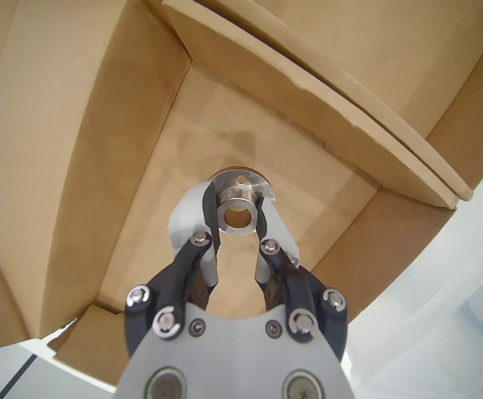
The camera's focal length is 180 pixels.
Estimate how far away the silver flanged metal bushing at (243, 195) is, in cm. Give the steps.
Physical size ≈ 4.9 cm
Edges: (237, 167), (251, 232)
Apparent size = √((251 − 237)² + (232 − 167)²) = 66 px
Distance from the camera = focal length × physical size / apparent size = 180 × 4.9 / 66 = 13.4 cm
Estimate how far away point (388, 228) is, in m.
0.145
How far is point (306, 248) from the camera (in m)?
0.190
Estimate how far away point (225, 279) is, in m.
0.203
